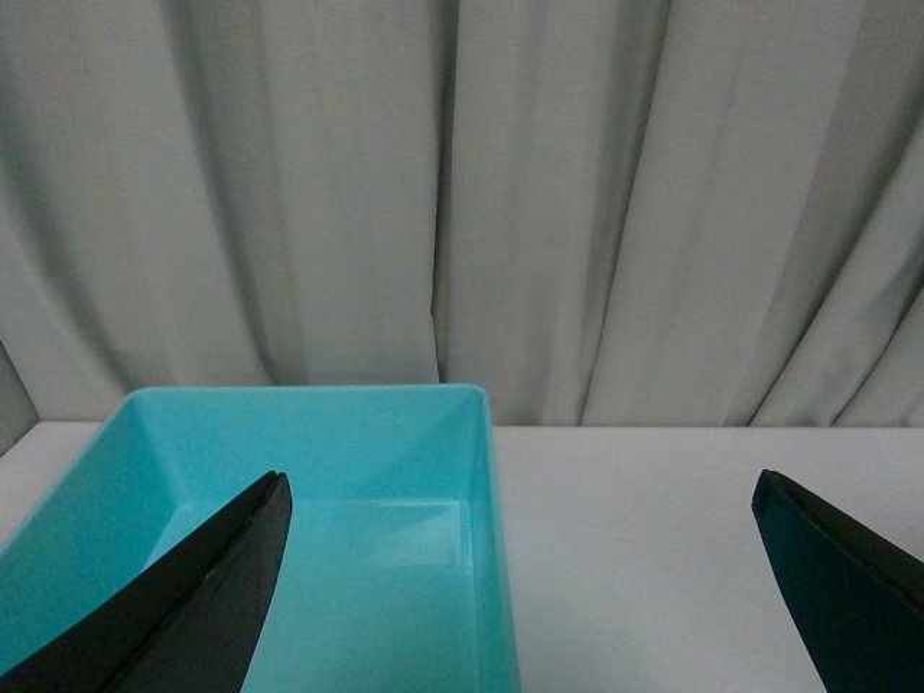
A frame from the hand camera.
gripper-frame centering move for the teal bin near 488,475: right 7 millimeters, down 153 millimeters
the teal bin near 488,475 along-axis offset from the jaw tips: 171 millimeters
